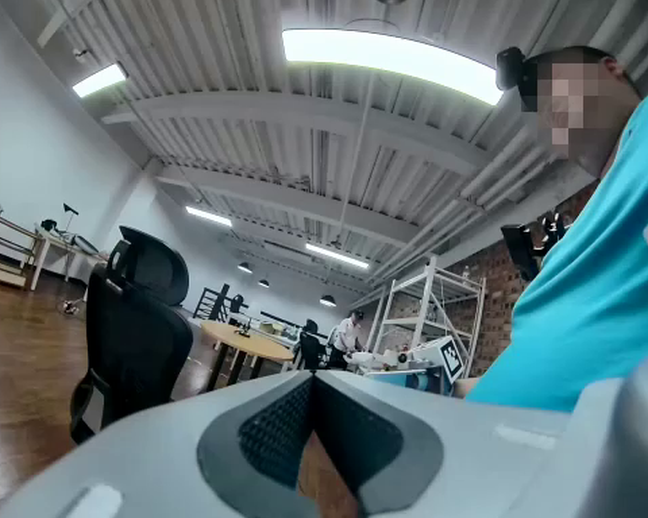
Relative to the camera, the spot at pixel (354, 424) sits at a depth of 73mm.
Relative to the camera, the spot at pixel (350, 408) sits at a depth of 77mm.
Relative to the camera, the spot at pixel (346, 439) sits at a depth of 77mm.
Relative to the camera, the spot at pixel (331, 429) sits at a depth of 86mm.
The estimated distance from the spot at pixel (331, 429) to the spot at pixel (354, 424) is 23mm.
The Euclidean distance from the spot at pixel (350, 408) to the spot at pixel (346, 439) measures 19mm.
